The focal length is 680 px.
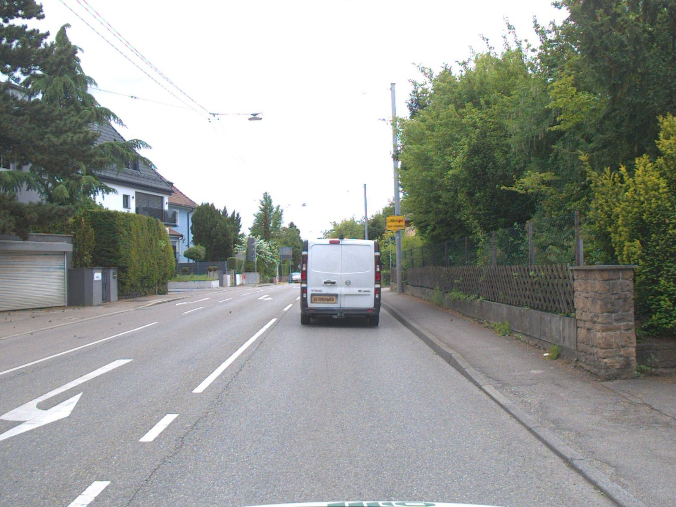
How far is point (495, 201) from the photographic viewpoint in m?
15.1

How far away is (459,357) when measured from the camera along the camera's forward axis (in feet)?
32.4

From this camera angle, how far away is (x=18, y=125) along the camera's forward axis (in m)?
21.4

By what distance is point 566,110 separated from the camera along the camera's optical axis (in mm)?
12200

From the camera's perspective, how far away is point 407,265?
93.1 feet

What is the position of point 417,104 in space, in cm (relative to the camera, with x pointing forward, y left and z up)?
(2278, -266, 474)

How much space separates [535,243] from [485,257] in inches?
88.2

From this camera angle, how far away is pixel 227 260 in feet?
215

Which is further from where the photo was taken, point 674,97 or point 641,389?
point 674,97

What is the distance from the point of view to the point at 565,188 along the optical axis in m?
12.4

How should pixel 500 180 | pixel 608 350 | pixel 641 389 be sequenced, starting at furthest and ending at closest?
pixel 500 180, pixel 608 350, pixel 641 389

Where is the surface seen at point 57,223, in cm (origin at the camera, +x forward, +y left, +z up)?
(2332, 953, 98)

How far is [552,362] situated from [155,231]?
27163 millimetres

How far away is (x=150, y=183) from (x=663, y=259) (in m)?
48.2

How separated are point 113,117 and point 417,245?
16.2 meters

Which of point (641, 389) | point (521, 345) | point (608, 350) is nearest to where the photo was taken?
point (641, 389)

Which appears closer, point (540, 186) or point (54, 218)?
point (540, 186)

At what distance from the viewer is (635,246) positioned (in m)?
8.46

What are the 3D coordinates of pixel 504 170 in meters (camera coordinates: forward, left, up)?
(14.98, -3.67, 1.75)

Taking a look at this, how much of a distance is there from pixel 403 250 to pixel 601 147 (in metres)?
21.3

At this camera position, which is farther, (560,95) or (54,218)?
(54,218)

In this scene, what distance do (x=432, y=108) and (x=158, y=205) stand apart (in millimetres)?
37494

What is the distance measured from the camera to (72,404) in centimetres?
716
